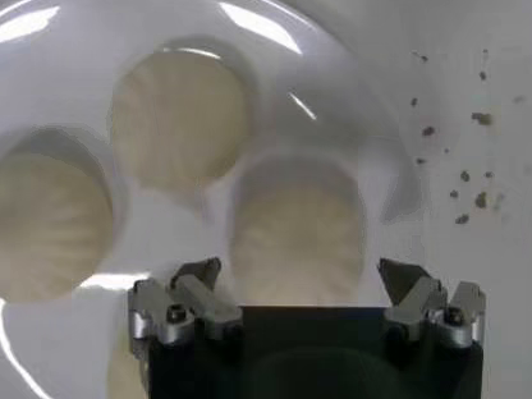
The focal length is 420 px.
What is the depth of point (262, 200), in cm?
26.0
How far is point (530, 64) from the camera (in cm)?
28.9
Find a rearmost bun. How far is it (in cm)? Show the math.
Pixel: (297, 234)
Endpoints: (232, 245), (362, 245)
Size in pixels = 362 - 232 = 130 px
Physical size ≈ 8.2 cm
Distance = focal length * physical size / size in pixels = 420 * 8.2 / 130 = 26.5 cm
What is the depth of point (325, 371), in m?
0.130
